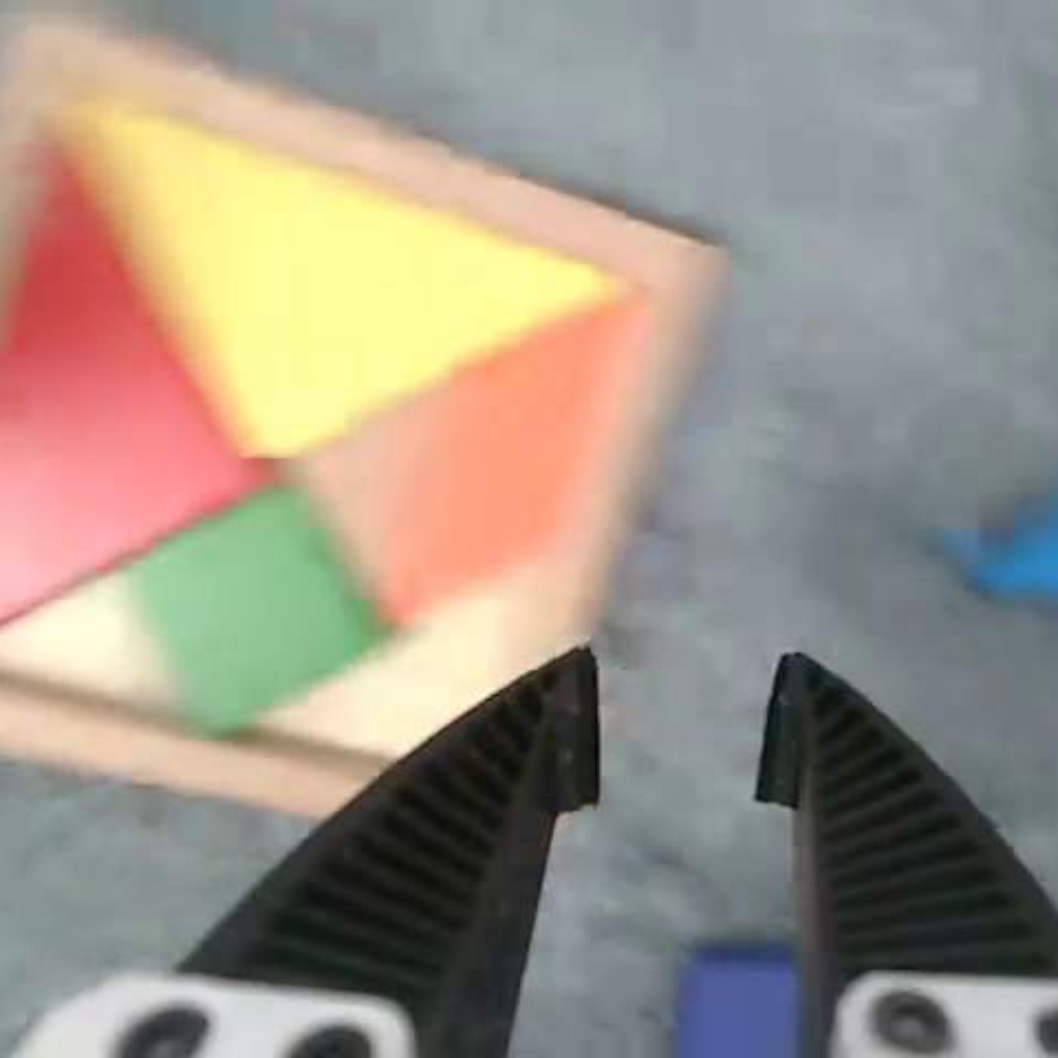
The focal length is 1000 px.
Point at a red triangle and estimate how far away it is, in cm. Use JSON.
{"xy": [91, 452], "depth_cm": 17.2}
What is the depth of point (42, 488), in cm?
17.2
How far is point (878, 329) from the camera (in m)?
0.19
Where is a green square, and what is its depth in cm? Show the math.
Pixel: (256, 616)
Endpoints: (198, 522), (297, 692)
Apparent span = √((297 − 198)² + (692 − 522)²) = 197 px
True span ≈ 3.5 cm
Depth = focal length × true span ÷ apparent span = 1000 × 3.5 ÷ 197 = 17.8 cm
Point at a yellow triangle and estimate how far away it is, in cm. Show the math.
Pixel: (320, 296)
Endpoints: (258, 454), (350, 178)
Apparent span = √((350 − 258)² + (454 − 178)²) = 291 px
True span ≈ 5.0 cm
Depth = focal length × true span ÷ apparent span = 1000 × 5.0 ÷ 291 = 17.2 cm
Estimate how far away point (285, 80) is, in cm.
17.5
